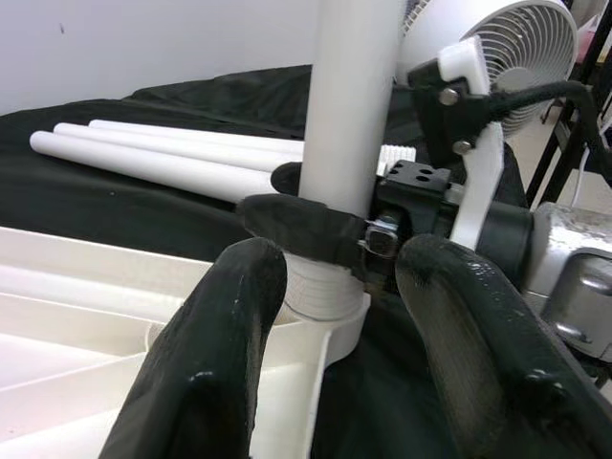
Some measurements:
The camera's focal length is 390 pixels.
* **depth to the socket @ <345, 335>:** 22 centimetres
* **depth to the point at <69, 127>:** 39 centimetres
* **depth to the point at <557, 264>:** 15 centimetres
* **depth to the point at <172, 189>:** 37 centimetres
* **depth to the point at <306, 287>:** 19 centimetres
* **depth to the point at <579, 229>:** 15 centimetres
